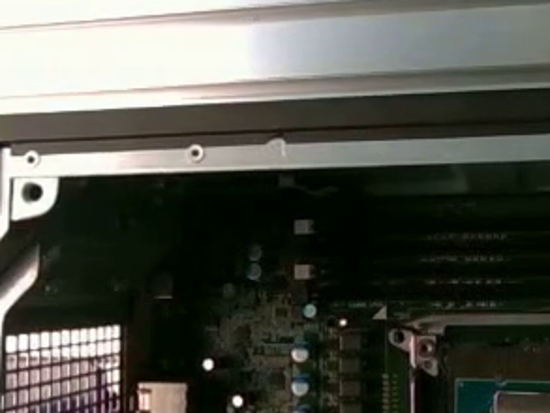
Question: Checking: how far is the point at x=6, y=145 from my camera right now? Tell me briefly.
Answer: It's about 22.8 cm away.

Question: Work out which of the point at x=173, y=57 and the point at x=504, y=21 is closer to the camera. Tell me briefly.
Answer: The point at x=504, y=21 is closer.

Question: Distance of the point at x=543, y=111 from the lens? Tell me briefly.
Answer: Somewhere near 17.9 cm.

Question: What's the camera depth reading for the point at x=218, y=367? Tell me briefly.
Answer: Close to 35.7 cm.

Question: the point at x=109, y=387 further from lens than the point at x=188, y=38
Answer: no

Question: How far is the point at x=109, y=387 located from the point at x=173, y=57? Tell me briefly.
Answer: About 17.6 cm.

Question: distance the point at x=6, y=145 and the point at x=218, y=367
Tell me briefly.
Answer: Roughly 16.7 cm.

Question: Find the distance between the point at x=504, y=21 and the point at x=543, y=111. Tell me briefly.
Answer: Straight line: 19.1 cm.

